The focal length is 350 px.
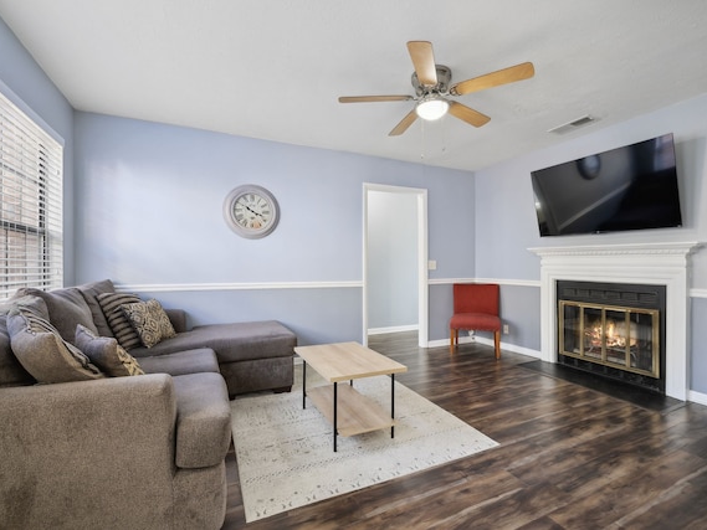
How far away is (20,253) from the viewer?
2.49m

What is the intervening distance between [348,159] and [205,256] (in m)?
2.04

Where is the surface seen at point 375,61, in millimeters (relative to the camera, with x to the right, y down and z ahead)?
(159, -1394, 2385)

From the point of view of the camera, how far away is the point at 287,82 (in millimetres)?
2718

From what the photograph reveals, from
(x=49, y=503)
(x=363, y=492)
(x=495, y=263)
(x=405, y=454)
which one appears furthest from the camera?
(x=495, y=263)

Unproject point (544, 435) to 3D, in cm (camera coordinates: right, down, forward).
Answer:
(129, 115, 229)

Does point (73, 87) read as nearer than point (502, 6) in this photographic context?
No

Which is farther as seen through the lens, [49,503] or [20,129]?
[20,129]

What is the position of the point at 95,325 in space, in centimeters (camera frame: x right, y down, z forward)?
(-179, 42, 253)

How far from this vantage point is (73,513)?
4.50ft

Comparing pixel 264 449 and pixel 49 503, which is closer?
pixel 49 503

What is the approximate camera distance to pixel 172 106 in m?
3.21

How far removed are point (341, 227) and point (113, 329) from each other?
2504mm

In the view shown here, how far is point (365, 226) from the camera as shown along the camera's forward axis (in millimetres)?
4454

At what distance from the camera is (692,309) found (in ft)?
9.21

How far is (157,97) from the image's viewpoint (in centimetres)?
305

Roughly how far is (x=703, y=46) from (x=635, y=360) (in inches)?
102

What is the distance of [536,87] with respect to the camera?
2.65 m

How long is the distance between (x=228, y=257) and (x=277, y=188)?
963 mm

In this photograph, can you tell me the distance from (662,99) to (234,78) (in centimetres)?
351

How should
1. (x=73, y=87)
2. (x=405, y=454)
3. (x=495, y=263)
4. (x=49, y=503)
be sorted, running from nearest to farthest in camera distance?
(x=49, y=503) → (x=405, y=454) → (x=73, y=87) → (x=495, y=263)

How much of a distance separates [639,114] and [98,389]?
444cm

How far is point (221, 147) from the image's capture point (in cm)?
384
